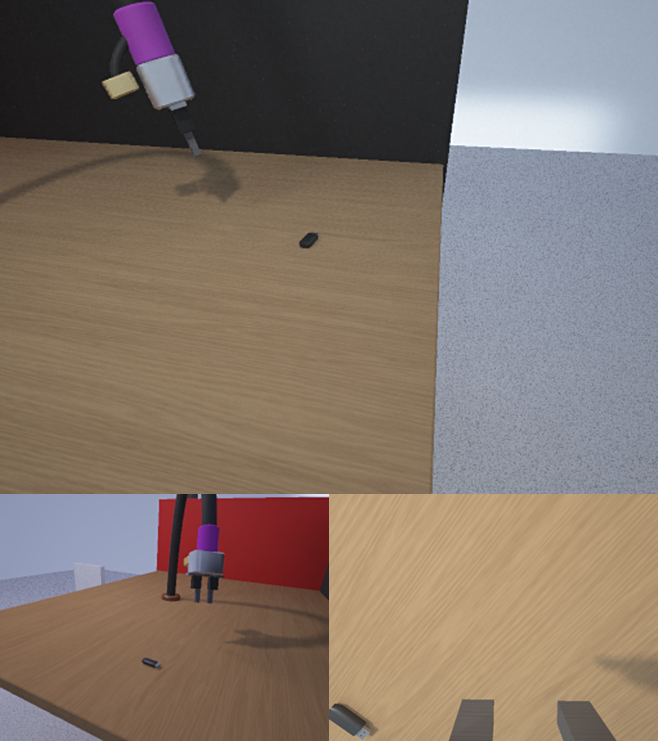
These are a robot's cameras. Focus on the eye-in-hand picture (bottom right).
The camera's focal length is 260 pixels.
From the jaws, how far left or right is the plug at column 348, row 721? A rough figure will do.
It's 16 cm left.
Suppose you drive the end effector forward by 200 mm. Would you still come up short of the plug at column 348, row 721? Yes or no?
No
